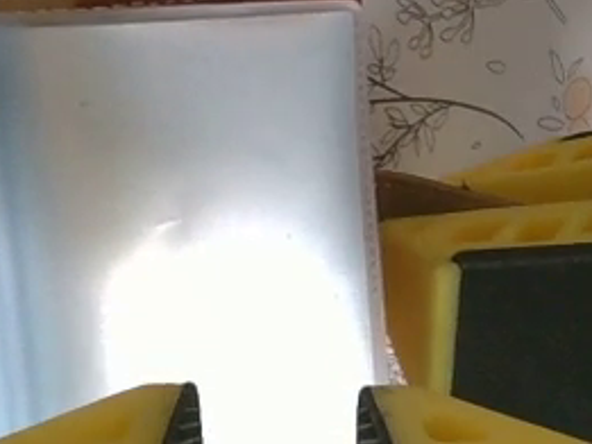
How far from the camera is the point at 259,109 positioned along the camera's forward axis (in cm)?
13.2

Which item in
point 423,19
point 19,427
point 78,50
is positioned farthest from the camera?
point 423,19

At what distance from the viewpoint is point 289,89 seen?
130mm

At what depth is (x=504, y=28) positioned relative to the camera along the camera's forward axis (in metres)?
0.212

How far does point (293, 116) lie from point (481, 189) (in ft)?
0.210

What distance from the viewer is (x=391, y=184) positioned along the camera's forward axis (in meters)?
0.188

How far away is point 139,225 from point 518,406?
0.218 feet

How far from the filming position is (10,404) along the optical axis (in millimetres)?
149

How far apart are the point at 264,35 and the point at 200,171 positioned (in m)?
0.023

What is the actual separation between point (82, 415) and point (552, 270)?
76 mm

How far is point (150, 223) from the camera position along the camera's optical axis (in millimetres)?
138

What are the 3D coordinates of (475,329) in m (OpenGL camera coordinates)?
(0.028, -0.017, -0.146)

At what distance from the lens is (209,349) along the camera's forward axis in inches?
5.62

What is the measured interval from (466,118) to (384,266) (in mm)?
61

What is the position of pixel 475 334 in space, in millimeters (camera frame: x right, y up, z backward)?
(28, -17, -146)

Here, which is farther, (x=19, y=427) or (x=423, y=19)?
(x=423, y=19)

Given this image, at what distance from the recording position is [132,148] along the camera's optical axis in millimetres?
134

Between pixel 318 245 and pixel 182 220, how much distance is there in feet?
0.070

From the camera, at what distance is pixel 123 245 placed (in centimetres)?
13.9

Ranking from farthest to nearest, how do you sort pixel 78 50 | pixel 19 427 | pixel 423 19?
pixel 423 19 → pixel 19 427 → pixel 78 50

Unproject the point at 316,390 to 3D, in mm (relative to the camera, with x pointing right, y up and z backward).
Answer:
(3, -26, -144)

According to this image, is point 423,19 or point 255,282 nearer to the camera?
point 255,282
